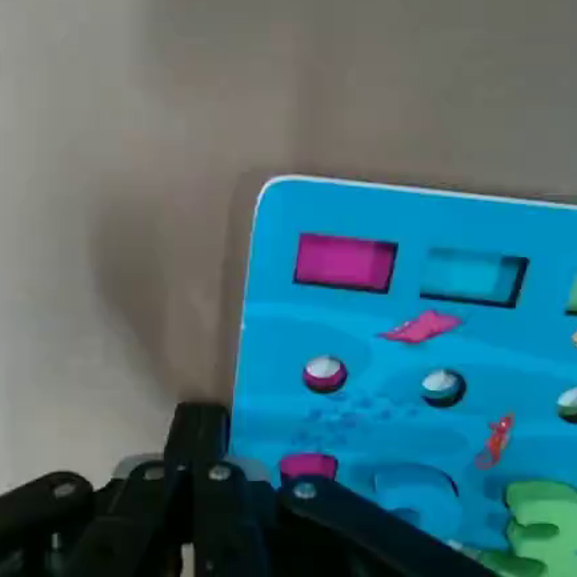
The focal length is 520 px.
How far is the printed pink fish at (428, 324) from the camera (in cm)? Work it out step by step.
Physical span ≈ 1.7 cm
Opposite edges: (390, 340), (451, 315)
Apparent span = √((451 - 390)² + (340 - 315)²) = 66 px
Distance from the camera = focal length × physical span / apparent span = 520 × 1.7 / 66 = 13.4 cm
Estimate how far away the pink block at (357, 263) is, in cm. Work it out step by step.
Physical span ≈ 2.5 cm
Opposite edges: (297, 257), (392, 267)
Apparent span = √((392 - 297)² + (267 - 257)²) = 96 px
Distance from the camera = focal length × physical span / apparent span = 520 × 2.5 / 96 = 13.5 cm
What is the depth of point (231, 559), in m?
0.08
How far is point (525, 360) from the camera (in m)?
0.14
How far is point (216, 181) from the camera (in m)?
0.14
